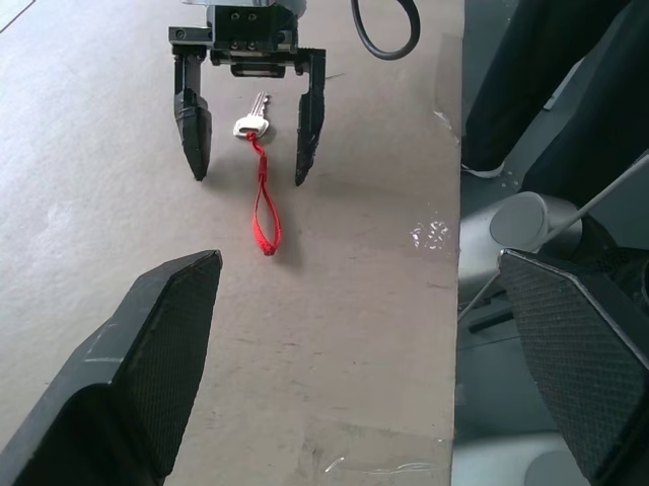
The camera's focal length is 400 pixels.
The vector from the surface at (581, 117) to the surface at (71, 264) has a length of 86.7 cm.
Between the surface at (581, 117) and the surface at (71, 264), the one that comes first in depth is the surface at (71, 264).
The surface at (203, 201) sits 25.2 cm from the camera.
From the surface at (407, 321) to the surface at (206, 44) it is 19.4 cm.
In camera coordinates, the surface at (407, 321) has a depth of 21.4 cm.
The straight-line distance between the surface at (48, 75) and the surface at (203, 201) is 19.1 cm.
